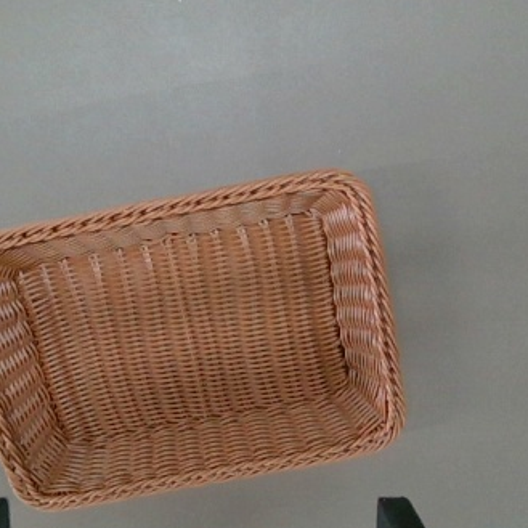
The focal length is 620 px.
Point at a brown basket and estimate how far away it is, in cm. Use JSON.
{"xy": [188, 341], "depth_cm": 56.4}
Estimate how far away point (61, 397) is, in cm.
57.2
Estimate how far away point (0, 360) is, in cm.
52.5
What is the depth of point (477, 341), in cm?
57.1
